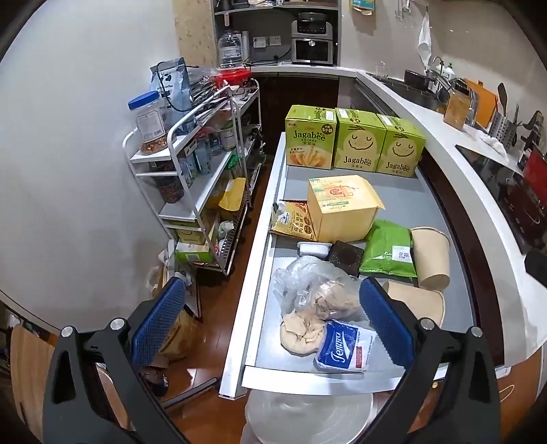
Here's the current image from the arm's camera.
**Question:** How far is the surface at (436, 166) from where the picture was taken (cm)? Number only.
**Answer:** 34.9

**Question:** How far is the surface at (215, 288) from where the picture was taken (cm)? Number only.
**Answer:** 102.1

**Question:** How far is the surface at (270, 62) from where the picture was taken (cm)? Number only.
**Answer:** 110.8

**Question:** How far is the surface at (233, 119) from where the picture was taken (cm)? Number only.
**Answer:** 85.6

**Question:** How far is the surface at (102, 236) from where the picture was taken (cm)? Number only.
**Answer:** 46.0

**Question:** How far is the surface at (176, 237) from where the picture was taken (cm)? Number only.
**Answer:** 80.8

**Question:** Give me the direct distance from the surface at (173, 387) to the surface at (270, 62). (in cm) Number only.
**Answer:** 193.9

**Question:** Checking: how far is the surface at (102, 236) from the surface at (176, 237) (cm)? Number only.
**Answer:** 36.1

